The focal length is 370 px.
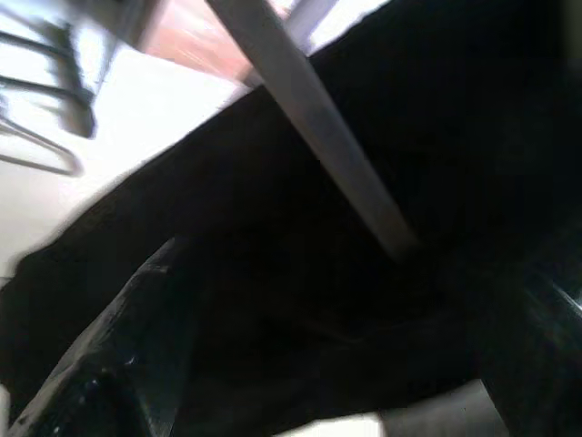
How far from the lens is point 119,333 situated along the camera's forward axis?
62mm

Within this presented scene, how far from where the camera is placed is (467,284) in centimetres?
8.5

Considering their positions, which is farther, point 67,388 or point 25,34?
point 25,34

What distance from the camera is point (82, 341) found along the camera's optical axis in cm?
6.2

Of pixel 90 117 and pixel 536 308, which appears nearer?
pixel 536 308

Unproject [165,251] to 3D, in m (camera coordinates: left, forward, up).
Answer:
(0.029, 0.085, -0.007)

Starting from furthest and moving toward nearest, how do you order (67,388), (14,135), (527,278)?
(14,135), (527,278), (67,388)

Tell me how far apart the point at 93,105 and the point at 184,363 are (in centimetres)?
108.7

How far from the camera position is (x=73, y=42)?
3.165 feet

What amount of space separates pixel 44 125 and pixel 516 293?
103.6cm

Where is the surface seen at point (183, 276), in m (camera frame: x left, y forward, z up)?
(0.024, 0.079, -0.012)

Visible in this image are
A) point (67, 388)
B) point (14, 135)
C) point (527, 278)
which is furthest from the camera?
point (14, 135)

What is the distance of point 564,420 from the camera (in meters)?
0.066

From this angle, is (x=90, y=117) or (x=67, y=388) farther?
(x=90, y=117)

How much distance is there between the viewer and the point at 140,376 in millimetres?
62

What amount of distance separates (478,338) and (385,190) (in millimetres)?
39

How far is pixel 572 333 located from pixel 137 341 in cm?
7.5

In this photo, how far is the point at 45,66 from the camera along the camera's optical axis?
0.935 m

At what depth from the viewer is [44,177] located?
2.635 ft

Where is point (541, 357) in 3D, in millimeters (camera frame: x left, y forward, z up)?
(-44, 63, -24)

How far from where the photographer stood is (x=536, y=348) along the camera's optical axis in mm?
64

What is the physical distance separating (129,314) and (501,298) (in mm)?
74
